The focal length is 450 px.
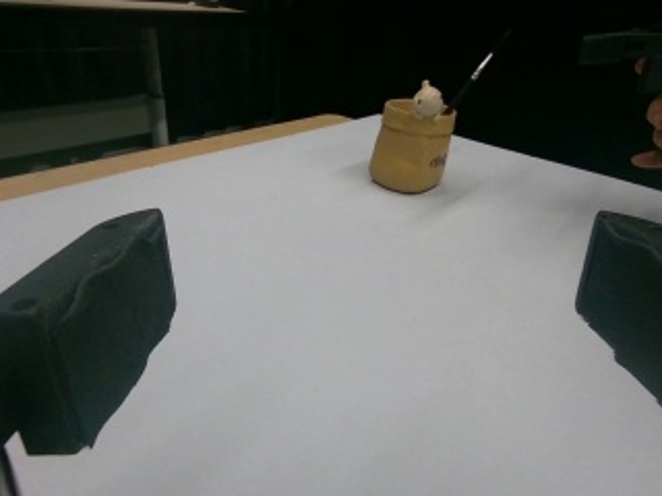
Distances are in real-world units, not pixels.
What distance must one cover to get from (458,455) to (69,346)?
0.183m

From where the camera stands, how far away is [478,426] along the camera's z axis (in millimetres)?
214

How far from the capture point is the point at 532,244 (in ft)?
1.250

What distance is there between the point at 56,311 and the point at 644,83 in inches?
15.64

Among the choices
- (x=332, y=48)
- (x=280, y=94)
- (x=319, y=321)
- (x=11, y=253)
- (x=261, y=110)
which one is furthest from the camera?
(x=261, y=110)

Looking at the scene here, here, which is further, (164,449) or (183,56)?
(183,56)

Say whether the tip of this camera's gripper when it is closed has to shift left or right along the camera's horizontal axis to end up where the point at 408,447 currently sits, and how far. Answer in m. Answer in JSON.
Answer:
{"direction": "right", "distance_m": 0.022}

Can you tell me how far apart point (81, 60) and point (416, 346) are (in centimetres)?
201.8

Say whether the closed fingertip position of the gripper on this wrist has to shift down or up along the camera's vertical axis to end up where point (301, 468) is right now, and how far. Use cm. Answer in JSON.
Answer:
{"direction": "down", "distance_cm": 9.1}

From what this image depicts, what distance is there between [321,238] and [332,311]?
92mm

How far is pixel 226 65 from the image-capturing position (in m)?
2.491

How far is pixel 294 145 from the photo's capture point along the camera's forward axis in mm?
558

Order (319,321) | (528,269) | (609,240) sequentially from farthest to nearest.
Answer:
(528,269) > (319,321) > (609,240)

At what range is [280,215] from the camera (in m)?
0.390

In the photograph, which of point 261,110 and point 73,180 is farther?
point 261,110

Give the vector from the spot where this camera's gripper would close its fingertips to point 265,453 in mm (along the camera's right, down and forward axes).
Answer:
(-42, 87, 84)

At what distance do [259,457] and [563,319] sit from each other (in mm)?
214

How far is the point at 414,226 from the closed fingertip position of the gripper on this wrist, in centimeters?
29.1

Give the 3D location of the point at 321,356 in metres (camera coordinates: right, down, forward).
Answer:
(-0.005, 0.060, 0.249)

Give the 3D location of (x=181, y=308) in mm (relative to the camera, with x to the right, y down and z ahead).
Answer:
(-90, 37, 274)

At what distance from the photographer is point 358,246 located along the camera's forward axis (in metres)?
0.354

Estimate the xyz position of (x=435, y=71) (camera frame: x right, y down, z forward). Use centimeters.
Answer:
(25.6, -43.3, 108.8)

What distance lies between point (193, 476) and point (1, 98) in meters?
1.975

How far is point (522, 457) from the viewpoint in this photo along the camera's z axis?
200mm

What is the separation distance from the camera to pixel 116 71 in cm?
189.7

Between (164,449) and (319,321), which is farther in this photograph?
(319,321)

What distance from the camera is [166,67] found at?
2.219 m
